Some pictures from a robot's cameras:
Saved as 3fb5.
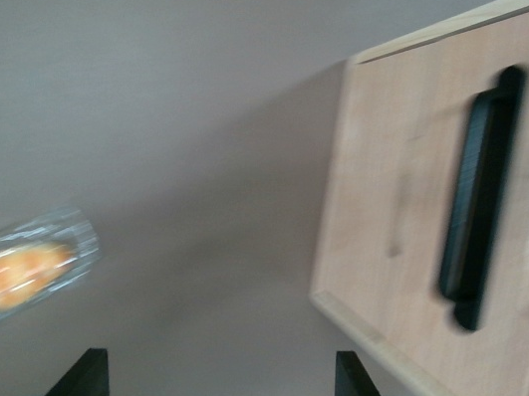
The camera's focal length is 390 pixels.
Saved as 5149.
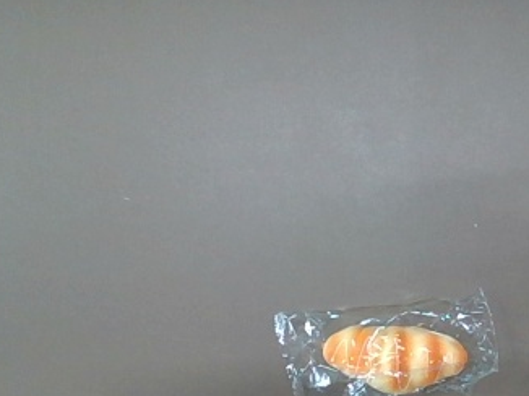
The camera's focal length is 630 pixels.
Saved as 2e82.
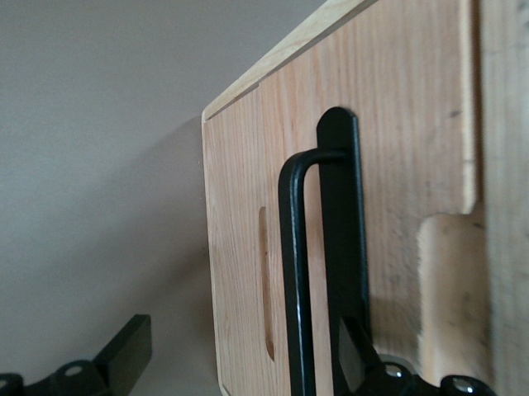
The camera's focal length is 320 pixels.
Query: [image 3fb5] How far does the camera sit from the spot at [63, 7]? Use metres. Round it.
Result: 0.39 m
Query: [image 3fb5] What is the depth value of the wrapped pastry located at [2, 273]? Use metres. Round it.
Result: 0.40 m
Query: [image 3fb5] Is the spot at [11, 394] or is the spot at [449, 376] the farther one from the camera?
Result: the spot at [11, 394]
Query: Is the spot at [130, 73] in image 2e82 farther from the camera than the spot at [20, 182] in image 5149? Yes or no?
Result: no
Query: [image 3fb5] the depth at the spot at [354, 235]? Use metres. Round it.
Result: 0.46 m
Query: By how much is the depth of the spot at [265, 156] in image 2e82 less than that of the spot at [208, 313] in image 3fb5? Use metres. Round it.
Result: 0.27 m
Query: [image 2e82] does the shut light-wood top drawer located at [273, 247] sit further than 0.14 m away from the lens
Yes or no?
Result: yes
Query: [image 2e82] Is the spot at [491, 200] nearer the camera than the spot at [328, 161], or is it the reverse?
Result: the spot at [491, 200]
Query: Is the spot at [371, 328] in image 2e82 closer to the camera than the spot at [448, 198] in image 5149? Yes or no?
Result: yes
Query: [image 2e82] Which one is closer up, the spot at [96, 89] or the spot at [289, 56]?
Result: the spot at [289, 56]
